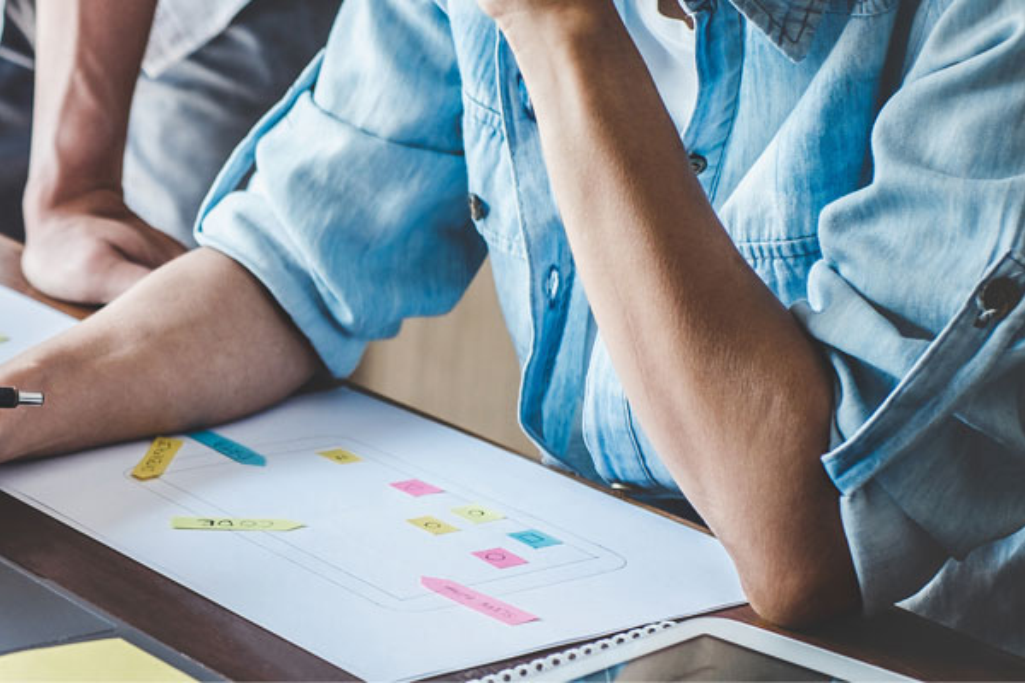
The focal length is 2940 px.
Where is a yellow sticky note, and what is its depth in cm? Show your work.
Pixel: (233, 523)
Opposite edges: (171, 521), (304, 526)
Size in pixels = √((304 − 171)² + (526 − 521)²) = 133 px
Real size ≈ 4.8 cm
Depth = focal length × real size ÷ size in pixels = 2940 × 4.8 ÷ 133 = 106.1 cm
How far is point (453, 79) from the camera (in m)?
1.227
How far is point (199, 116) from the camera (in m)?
1.722
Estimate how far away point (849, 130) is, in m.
1.063
